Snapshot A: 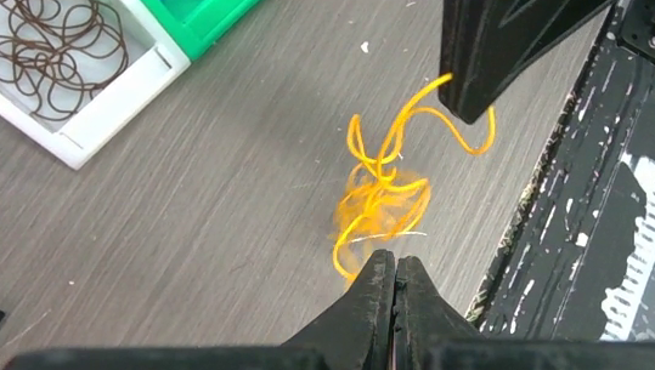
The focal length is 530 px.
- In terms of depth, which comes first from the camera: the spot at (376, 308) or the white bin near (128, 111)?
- the spot at (376, 308)
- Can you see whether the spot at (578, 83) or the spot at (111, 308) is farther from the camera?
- the spot at (578, 83)
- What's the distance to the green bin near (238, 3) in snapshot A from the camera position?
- ~17.6 inches
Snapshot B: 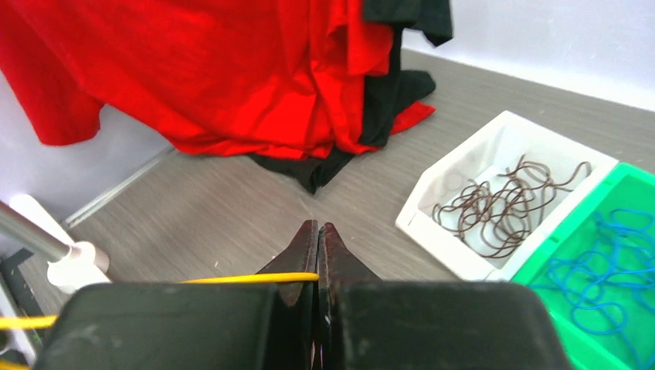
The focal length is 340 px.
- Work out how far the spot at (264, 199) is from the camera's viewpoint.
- ~17.8 inches
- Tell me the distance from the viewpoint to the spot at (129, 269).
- ~16.0 inches
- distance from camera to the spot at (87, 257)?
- ~15.4 inches
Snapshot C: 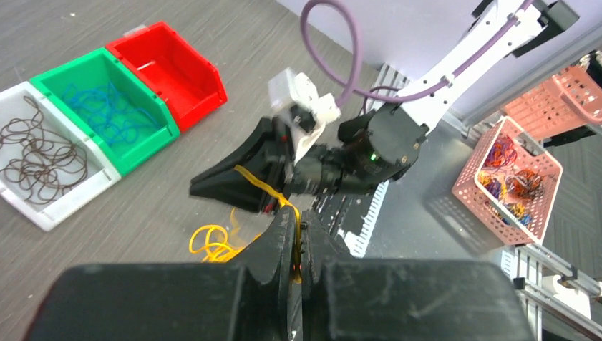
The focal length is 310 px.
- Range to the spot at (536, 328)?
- ~27.2 inches
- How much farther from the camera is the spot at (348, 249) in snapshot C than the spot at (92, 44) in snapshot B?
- 8.4 inches
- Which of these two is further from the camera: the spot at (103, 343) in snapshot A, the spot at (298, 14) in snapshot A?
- the spot at (298, 14) in snapshot A
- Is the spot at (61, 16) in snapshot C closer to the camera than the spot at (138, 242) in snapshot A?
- no
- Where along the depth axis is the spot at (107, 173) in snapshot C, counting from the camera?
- ~18.3 inches
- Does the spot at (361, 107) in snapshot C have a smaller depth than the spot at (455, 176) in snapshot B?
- no
